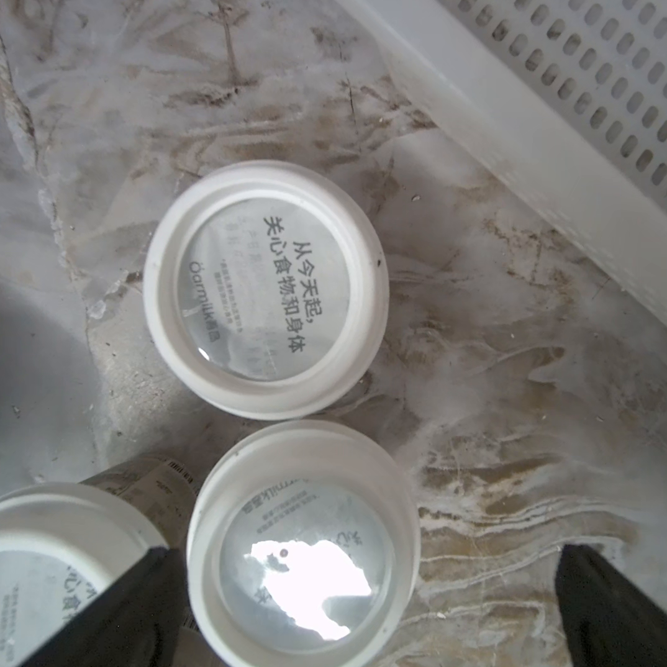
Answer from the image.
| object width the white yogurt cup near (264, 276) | 66 mm |
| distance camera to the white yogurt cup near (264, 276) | 125 mm |
